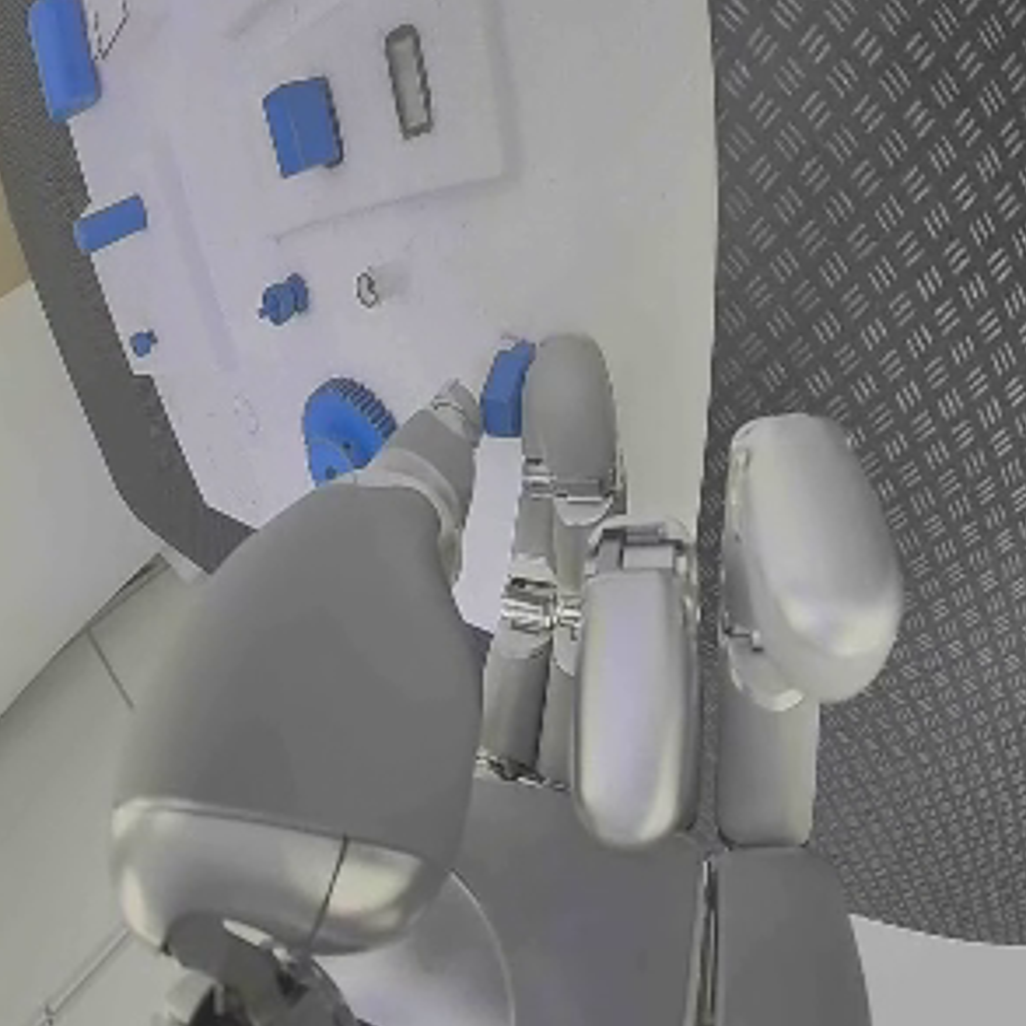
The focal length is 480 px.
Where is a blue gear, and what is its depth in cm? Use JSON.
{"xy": [348, 421], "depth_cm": 18.2}
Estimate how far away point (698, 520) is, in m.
0.140
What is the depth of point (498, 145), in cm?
11.2
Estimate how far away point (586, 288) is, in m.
0.122
